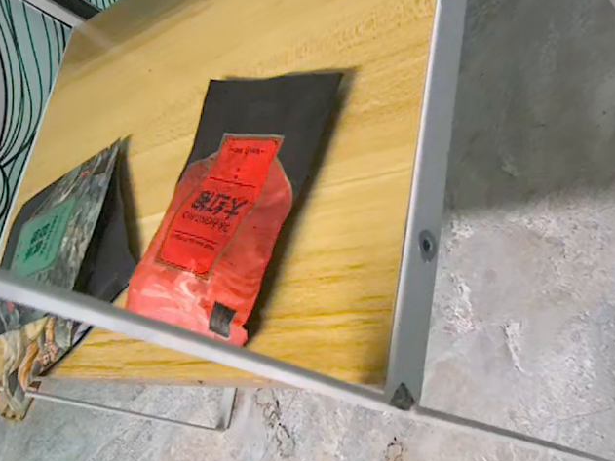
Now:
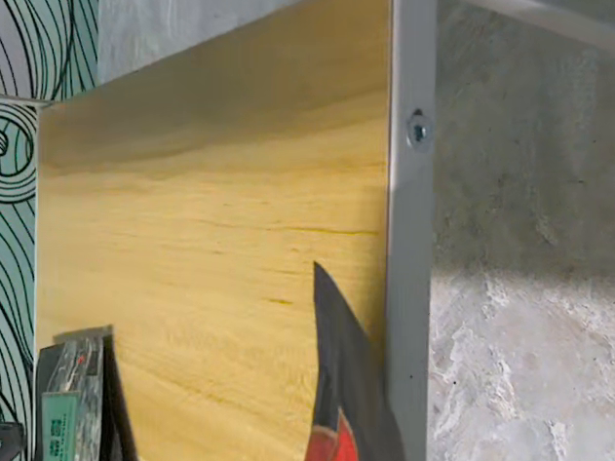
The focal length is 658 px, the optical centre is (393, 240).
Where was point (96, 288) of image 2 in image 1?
[119, 118]
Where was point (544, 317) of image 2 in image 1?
[505, 236]
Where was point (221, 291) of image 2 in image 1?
[282, 24]
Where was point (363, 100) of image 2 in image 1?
out of view
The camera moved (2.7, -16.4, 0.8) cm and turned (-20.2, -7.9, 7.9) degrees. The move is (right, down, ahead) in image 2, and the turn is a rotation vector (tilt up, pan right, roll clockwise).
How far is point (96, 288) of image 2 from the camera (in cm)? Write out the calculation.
Same point in image 1: (119, 118)
Lens distortion: small, but non-square pixels can throw off triangulation
Depth by eye ≈ 27.8 cm
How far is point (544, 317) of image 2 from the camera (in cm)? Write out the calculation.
Same point in image 1: (505, 236)
Lens distortion: small
Corrected for the turn = (505, 236) rotated by (20.2, 7.9, -7.9) degrees = (595, -35)
Disparity in y = -35 - 317 = -352 px
Pixels from centre = -35 - 240 = -275 px
Depth = (focal length · move down - pixels from centre · move ahead) / disparity = (658 · (-16.4) - (-275) · 0.8) / (-352) = (-10791.2 - (-220)) / (-352) = -10571.2 / (-352) = 30.0 cm
